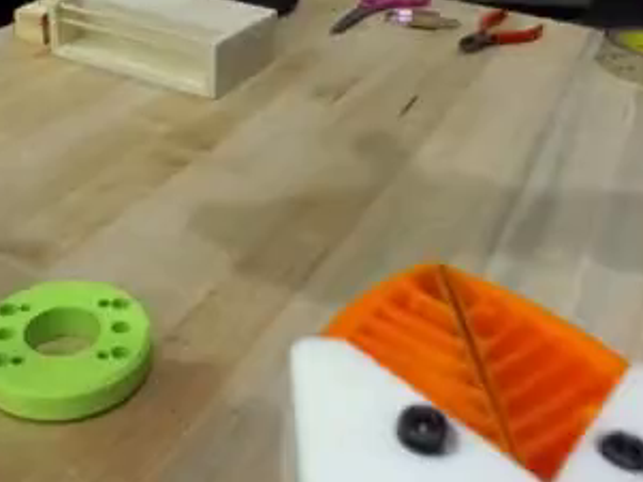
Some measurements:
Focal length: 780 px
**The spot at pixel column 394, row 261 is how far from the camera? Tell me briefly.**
In camera coordinates, the spot at pixel column 394, row 261 has a depth of 0.496 m.

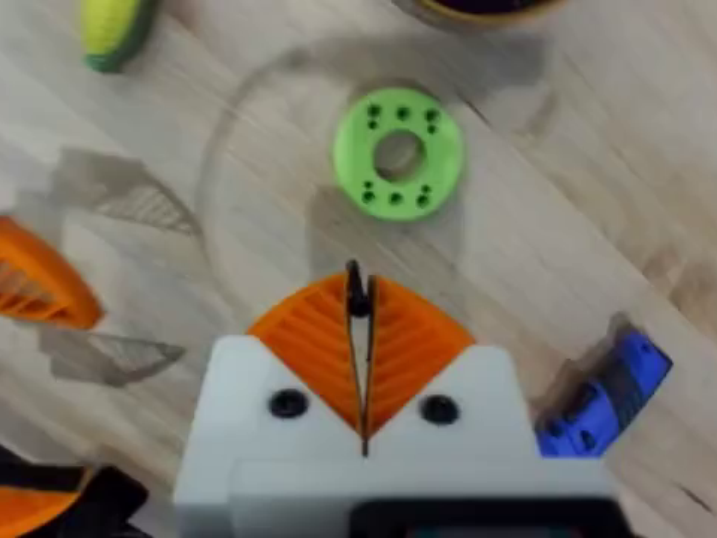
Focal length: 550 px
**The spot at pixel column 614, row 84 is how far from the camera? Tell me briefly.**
In camera coordinates, the spot at pixel column 614, row 84 has a depth of 0.380 m.

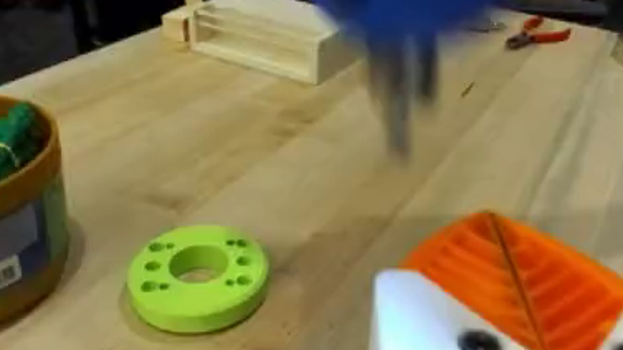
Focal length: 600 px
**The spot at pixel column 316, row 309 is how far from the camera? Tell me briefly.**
In camera coordinates, the spot at pixel column 316, row 309 has a depth of 0.387 m.

